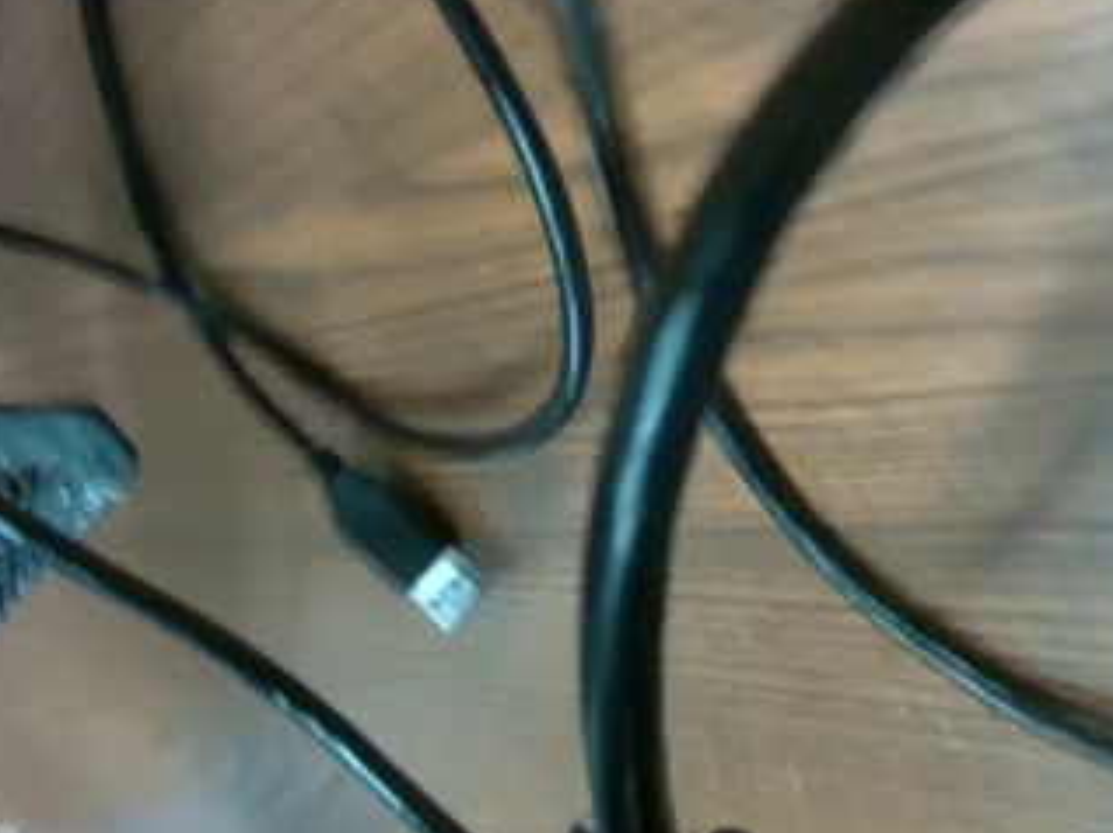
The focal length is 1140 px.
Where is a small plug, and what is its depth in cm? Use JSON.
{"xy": [397, 526], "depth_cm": 24.7}
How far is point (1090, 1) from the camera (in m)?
0.121
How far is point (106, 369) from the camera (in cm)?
30.8
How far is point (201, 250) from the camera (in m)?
0.249
